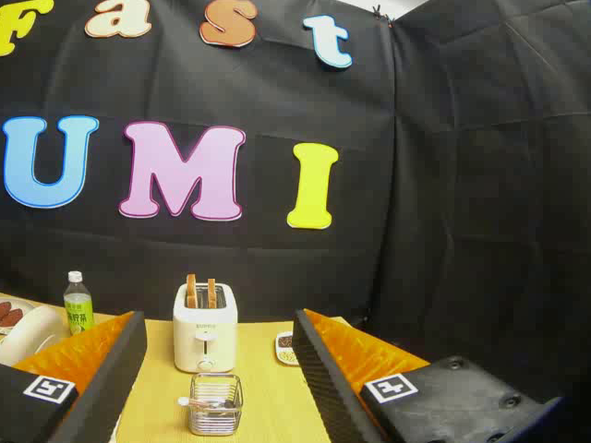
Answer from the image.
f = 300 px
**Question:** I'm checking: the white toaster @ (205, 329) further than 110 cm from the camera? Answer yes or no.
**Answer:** No.

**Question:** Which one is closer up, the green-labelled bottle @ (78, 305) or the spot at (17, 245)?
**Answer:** I'd say the green-labelled bottle @ (78, 305).

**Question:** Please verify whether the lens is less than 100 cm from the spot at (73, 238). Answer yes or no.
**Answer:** Yes.

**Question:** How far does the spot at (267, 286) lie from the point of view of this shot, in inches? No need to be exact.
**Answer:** Somewhere near 36 in.

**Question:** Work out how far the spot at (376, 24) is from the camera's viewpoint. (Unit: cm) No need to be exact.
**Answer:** I'd estimate 100 cm.

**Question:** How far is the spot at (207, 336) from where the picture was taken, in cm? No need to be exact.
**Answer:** Approximately 48 cm.

